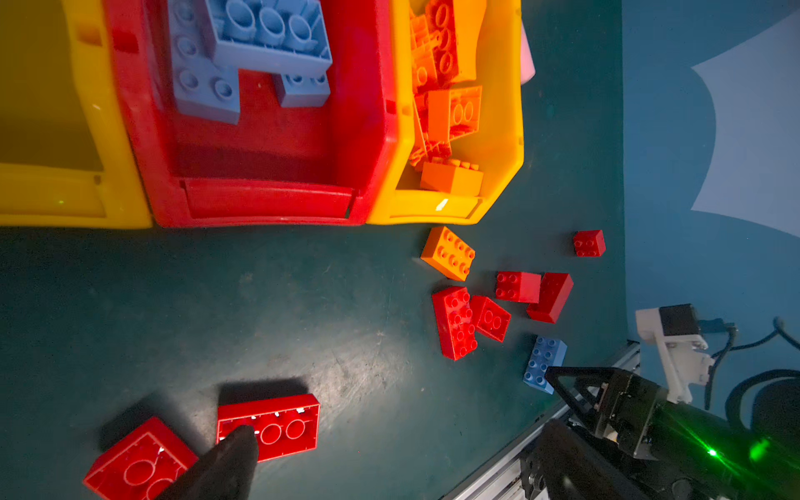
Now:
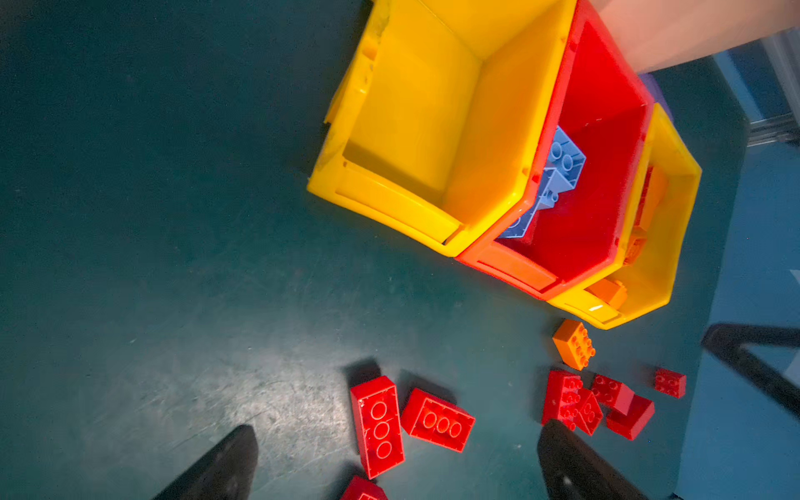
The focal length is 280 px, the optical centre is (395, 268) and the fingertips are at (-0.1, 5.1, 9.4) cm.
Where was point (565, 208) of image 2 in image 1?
[342, 89]
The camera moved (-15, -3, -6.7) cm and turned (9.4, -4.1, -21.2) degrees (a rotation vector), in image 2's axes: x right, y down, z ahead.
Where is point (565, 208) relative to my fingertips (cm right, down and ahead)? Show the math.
Match in image 1: (342, 89)
Lens distortion: small
Corrected for the turn = (342, 89) rotated by (-9.4, 4.1, 21.2) degrees = (420, 145)
Parallax in x = 420 - 565 = -145 px
Pixels from centre = 420 - 395 = 25 px
Depth = (focal length * move right - pixels from centre * move ahead) / parallax = (280 * (-15) - 25 * (-6.7)) / (-145) = (-4200 - (-167.5)) / (-145) = -4032.5 / (-145) = 27.8 cm
Right of the camera ~ 17.0 cm
Down from the camera ~ -5.6 cm
From the fingertips = (right, down, depth) - fingertips = (17.0, -5.6, 27.8) - (-0.1, 5.1, 9.4) = (17.1, -10.7, 18.4) cm
Between the fingers? no
